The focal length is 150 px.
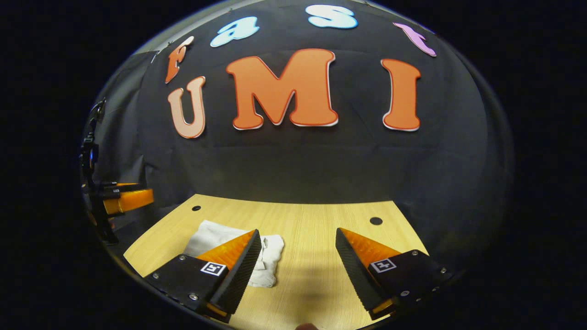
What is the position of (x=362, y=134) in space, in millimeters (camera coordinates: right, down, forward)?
(214, -124, 416)

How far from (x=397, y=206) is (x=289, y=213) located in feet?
1.609

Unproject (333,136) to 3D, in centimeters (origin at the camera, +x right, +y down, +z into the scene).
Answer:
(12.2, -11.5, 43.8)

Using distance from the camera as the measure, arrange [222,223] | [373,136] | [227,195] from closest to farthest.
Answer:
1. [373,136]
2. [222,223]
3. [227,195]

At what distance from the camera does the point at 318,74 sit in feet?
1.114

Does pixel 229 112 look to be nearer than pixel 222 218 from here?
Yes

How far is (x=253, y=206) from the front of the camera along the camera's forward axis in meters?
0.643

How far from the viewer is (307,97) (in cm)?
38.5

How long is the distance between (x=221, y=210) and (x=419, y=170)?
2.968 ft

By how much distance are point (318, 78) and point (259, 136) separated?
0.937ft

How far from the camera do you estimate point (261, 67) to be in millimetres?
347

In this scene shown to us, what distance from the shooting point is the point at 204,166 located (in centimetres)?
58.8

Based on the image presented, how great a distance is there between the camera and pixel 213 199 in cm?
72.5

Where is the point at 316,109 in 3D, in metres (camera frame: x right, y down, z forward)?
(0.064, -0.198, 0.400)

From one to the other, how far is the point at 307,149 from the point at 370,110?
9.93 inches

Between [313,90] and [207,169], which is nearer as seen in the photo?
[313,90]

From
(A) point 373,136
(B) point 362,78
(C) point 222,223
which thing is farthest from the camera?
(C) point 222,223

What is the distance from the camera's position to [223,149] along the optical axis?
0.526 metres

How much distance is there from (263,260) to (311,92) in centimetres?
56.5

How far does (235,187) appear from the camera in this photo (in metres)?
0.630

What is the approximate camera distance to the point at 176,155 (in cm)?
58.5

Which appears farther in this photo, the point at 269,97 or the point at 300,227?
the point at 300,227

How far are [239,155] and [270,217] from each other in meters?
0.306
